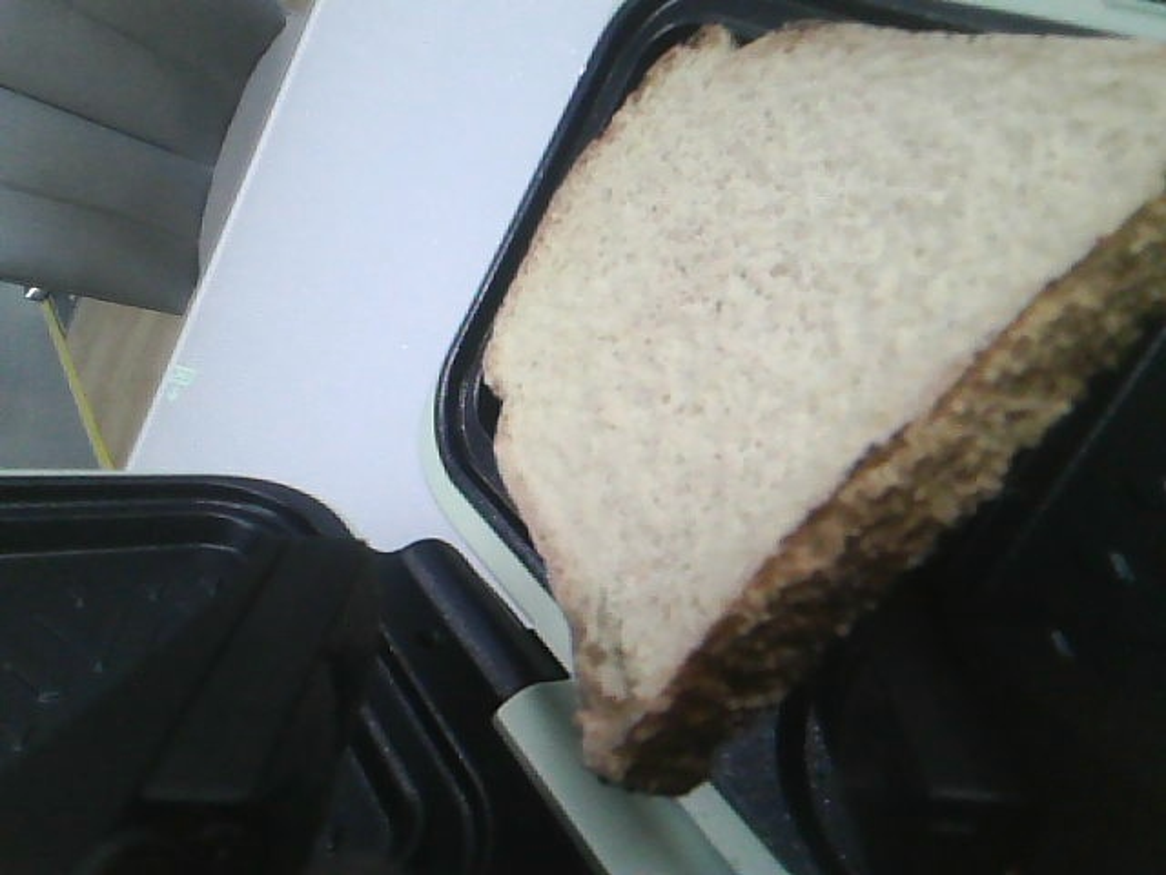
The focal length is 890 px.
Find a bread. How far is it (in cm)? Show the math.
Position in the image: (848, 254)
Edge pixels: (549, 572), (1050, 37)
Size in pixels = √((1050 − 549)² + (572 − 37)²) = 733 px
True size ≈ 11.3 cm
Distance from the camera = focal length × true size / size in pixels = 890 × 11.3 / 733 = 13.7 cm
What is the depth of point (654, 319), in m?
0.168
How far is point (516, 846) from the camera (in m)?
0.153
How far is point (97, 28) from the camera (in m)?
1.141
